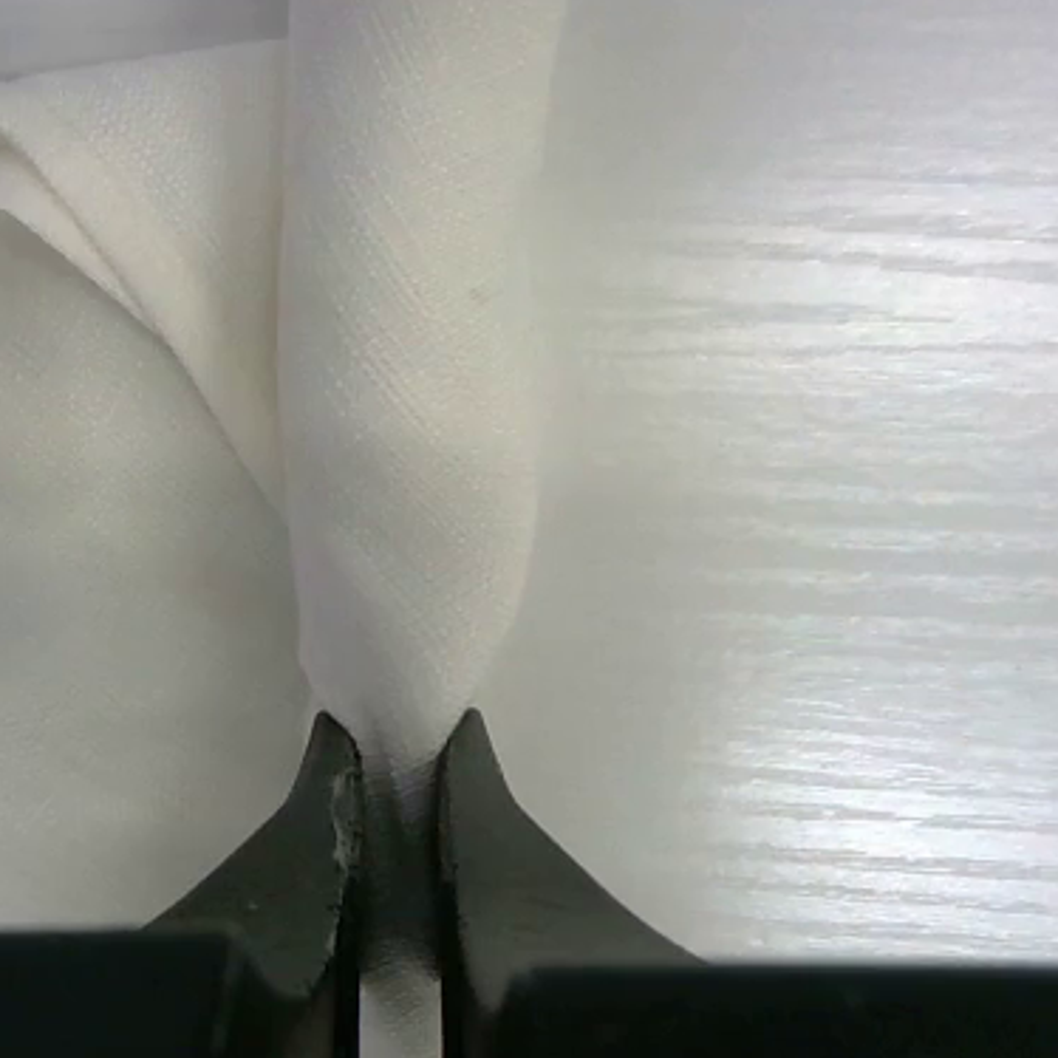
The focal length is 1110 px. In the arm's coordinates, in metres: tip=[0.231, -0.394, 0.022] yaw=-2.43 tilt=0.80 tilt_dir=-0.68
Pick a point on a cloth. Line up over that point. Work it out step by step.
Cloth: pixel (154, 340)
Going straight down, the gripper lands at: (422, 718)
Offset right in the image ≈ -0.038 m
Offset up in the image ≈ 0.055 m
Image right, in the arm's axes = (cos(yaw), sin(yaw)) = (cos(-2.43), sin(-2.43)) = (-0.757, -0.653)
Image up, in the arm's axes = (-sin(yaw), cos(yaw)) = (0.653, -0.757)
Move = offset right × image right + offset up × image up = -0.038 × (-0.757, -0.653) + 0.055 × (0.653, -0.757) = (0.065, -0.017) m
New position = tip + move = (0.231, -0.394) + (0.065, -0.017) = (0.296, -0.411) m
Distance to move = √(0.065² + (-0.017)²) = 0.067 m
Lined up before the move (within 0.02 m)? 0.067 ≥ 0.02, so no
